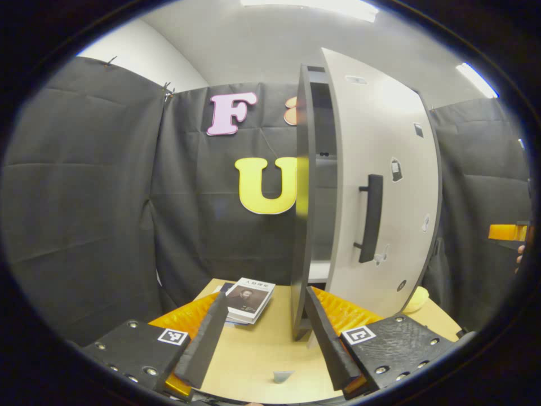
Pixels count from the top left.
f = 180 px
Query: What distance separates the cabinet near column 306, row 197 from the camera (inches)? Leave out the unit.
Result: 17.1
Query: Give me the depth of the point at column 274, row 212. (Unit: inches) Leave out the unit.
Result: 36.0
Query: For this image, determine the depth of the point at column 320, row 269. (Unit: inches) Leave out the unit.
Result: 19.0
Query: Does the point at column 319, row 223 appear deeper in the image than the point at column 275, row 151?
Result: No
